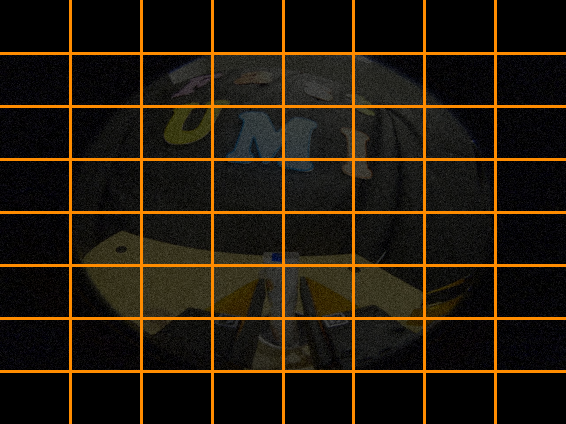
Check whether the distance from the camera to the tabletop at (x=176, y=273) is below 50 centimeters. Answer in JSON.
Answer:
{"value": true}
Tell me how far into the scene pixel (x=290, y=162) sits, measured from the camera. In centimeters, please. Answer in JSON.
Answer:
{"value_cm": 64.7}
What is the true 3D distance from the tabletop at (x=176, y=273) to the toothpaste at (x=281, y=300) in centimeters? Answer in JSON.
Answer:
{"value_cm": 36.8}
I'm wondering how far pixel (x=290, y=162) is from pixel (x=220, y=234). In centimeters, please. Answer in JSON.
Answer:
{"value_cm": 52.9}
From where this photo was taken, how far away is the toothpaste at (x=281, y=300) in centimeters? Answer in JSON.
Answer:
{"value_cm": 11.0}
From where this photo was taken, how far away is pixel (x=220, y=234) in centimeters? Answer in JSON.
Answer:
{"value_cm": 63.4}
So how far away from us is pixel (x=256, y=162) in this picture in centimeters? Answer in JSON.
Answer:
{"value_cm": 61.6}
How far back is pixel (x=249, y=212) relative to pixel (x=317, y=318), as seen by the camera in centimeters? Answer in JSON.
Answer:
{"value_cm": 58.3}
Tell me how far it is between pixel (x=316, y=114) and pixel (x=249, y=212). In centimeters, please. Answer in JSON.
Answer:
{"value_cm": 75.7}
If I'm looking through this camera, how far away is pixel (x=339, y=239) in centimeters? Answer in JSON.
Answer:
{"value_cm": 78.2}
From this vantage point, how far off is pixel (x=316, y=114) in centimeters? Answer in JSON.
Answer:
{"value_cm": 62.7}
